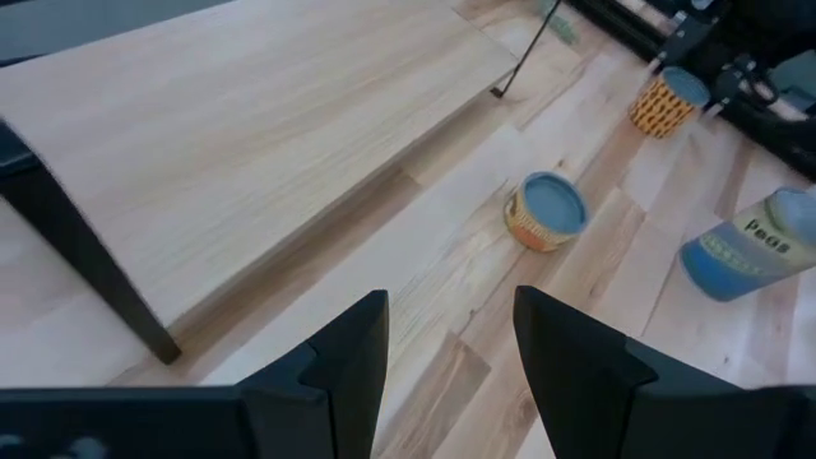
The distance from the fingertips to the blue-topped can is 38 cm.
